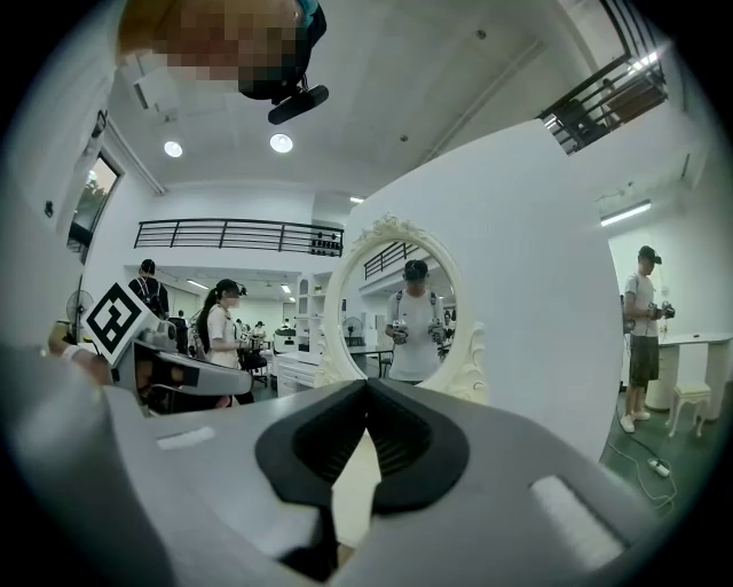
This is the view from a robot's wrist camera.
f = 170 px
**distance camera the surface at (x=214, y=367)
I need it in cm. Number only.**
14

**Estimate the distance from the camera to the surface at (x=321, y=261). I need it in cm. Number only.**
419

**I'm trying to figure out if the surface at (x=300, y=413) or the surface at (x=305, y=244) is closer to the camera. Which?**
surface at (x=300, y=413)

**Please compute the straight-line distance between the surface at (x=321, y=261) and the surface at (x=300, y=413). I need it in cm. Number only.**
433

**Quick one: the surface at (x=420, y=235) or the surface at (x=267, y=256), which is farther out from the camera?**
surface at (x=267, y=256)

